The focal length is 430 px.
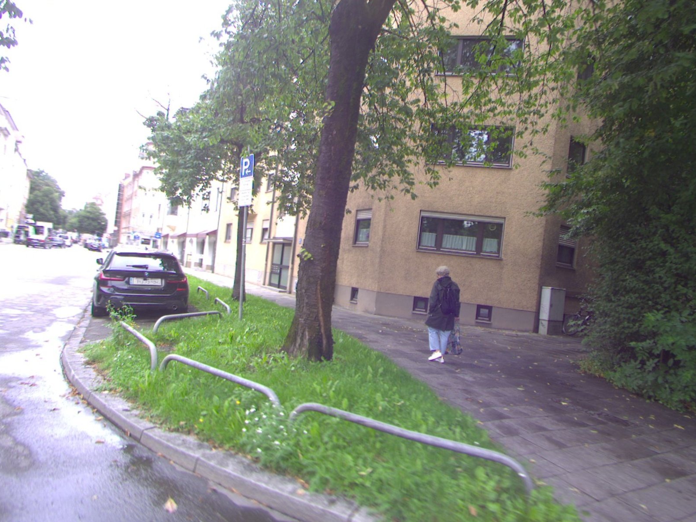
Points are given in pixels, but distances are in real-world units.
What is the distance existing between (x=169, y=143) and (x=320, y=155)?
7.64 m

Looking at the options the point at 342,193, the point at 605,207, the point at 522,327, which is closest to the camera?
the point at 342,193

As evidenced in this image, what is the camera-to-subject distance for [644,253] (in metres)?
6.87

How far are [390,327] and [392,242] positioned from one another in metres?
4.00

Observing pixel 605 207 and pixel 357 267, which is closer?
pixel 605 207

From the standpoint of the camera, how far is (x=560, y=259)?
13639mm

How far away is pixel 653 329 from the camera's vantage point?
21.9 feet

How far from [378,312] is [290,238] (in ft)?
27.7

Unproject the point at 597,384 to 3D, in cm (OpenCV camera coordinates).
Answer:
(413, 196, 686)

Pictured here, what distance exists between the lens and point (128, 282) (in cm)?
855

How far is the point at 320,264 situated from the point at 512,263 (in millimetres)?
9552

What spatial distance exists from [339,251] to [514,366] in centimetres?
419

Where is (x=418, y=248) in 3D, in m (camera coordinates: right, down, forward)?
(2.32, -0.39, 13.98)

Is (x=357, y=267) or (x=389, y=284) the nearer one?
(x=389, y=284)

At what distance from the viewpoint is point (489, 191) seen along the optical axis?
1341 cm

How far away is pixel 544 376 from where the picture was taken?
6964 millimetres

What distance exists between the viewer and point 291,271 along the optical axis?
2001cm

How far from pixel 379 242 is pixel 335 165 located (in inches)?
361

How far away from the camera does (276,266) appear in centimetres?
2206

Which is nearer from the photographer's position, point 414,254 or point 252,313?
point 252,313

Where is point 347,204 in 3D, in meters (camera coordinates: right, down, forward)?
(0.00, -0.70, 5.56)

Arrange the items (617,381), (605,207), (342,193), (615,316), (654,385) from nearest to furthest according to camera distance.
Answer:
(342,193)
(654,385)
(617,381)
(615,316)
(605,207)

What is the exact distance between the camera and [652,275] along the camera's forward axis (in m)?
6.76
